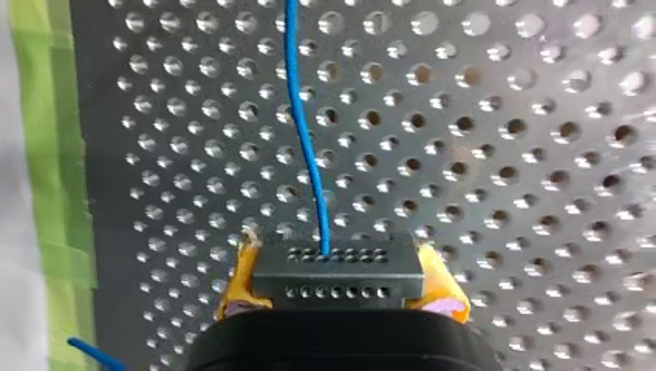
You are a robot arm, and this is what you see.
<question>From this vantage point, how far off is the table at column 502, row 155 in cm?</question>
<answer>19.8 centimeters</answer>
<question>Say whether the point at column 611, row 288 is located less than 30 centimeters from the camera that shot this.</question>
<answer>yes</answer>
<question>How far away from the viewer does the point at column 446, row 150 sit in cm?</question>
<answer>20.4 centimeters</answer>
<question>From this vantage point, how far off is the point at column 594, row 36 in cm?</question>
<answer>17.5 centimeters</answer>
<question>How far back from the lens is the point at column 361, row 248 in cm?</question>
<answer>12.3 centimeters</answer>
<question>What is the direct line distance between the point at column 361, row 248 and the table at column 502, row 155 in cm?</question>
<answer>10.4 centimeters</answer>
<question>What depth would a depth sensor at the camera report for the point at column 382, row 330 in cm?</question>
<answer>8.2 centimeters</answer>
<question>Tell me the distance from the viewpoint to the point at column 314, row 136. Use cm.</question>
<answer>22.0 centimeters</answer>
